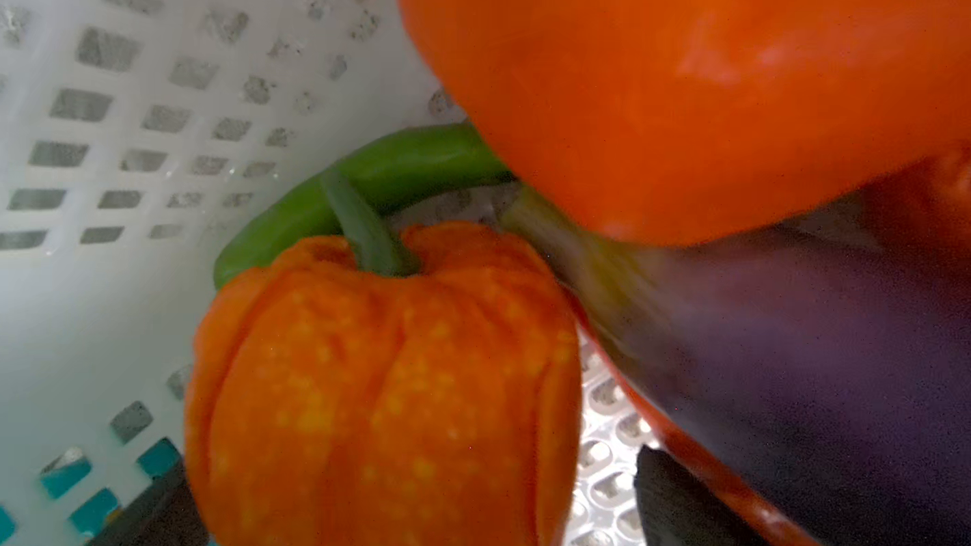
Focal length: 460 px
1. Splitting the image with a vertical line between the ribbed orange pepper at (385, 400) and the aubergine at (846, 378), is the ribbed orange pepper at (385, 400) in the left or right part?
left
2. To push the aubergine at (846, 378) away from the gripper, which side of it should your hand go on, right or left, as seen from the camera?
left
